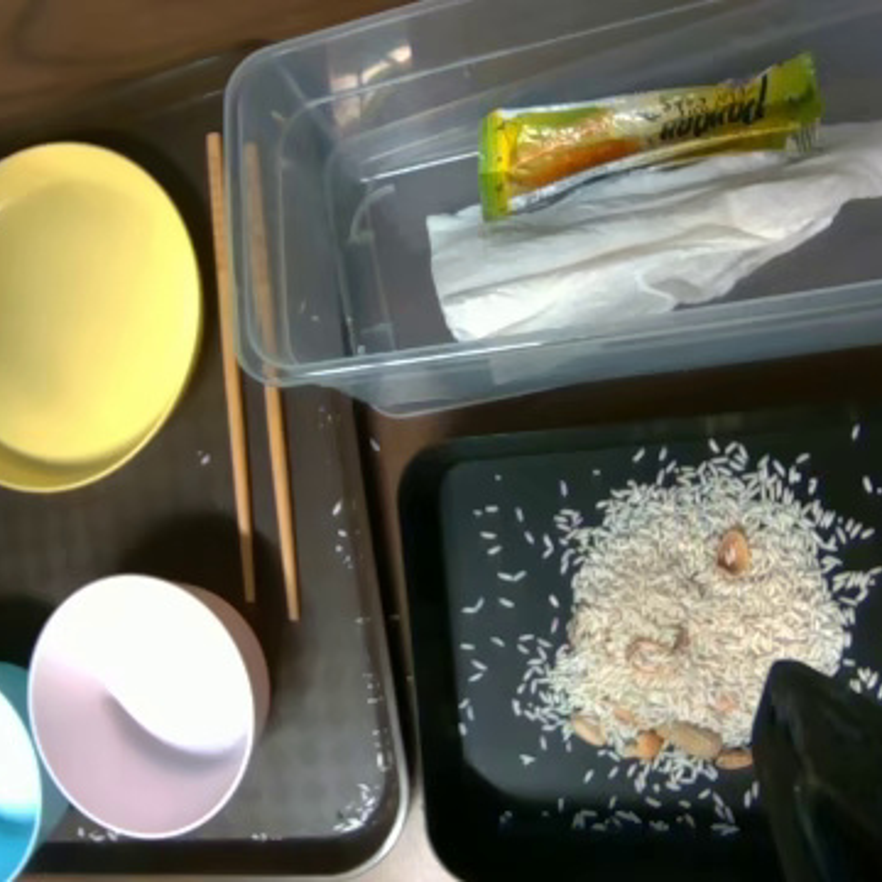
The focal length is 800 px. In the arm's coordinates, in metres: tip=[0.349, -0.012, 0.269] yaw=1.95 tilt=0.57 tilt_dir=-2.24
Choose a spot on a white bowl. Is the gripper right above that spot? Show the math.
White bowl: pixel (150, 665)
Where the gripper would land: (542, 551)
Error right in the image: about -0.184 m
Error up in the image: about -0.059 m
Image right, in the arm's axes = (cos(yaw), sin(yaw)) = (cos(1.95), sin(1.95)) = (-0.370, 0.929)
Image up, in the arm's axes = (-sin(yaw), cos(yaw)) = (-0.929, -0.370)
Move = error right * image right + error up * image up = -0.184 * (-0.370, 0.929) + (-0.059) * (-0.929, -0.370) = (0.123, -0.149) m
Target = tip + move = (0.349, -0.012) + (0.123, -0.149) = (0.472, -0.161) m
Length of the move = sqrt(0.123^2 + (-0.149)^2) = 0.193 m
Lined up (within 0.02 m)? 0.193 >= 0.02, so no
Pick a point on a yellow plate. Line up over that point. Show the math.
Yellow plate: pixel (57, 290)
Where the gripper would land: (542, 551)
Error right in the image: about -0.260 m
Error up in the image: about 0.136 m
Image right, in the arm's axes = (cos(yaw), sin(yaw)) = (cos(1.95), sin(1.95)) = (-0.370, 0.929)
Image up, in the arm's axes = (-sin(yaw), cos(yaw)) = (-0.929, -0.370)
Move = error right * image right + error up * image up = -0.260 * (-0.370, 0.929) + 0.136 * (-0.929, -0.370) = (-0.030, -0.292) m
Target = tip + move = (0.349, -0.012) + (-0.030, -0.292) = (0.319, -0.304) m
Length of the move = sqrt((-0.030)^2 + (-0.292)^2) = 0.294 m
Lined up before the move (within 0.02 m)? 0.294 >= 0.02, so no
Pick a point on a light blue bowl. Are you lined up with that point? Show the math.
Light blue bowl: pixel (8, 804)
Where the gripper would land: (542, 551)
Error right in the image: about -0.288 m
Error up in the image: about -0.149 m
Image right, in the arm's axes = (cos(yaw), sin(yaw)) = (cos(1.95), sin(1.95)) = (-0.370, 0.929)
Image up, in the arm's axes = (-sin(yaw), cos(yaw)) = (-0.929, -0.370)
Move = error right * image right + error up * image up = -0.288 * (-0.370, 0.929) + (-0.149) * (-0.929, -0.370) = (0.245, -0.212) m
Target = tip + move = (0.349, -0.012) + (0.245, -0.212) = (0.594, -0.224) m
Length of the move = sqrt(0.245^2 + (-0.212)^2) = 0.324 m
Lined up (within 0.02 m)? 0.324 >= 0.02, so no
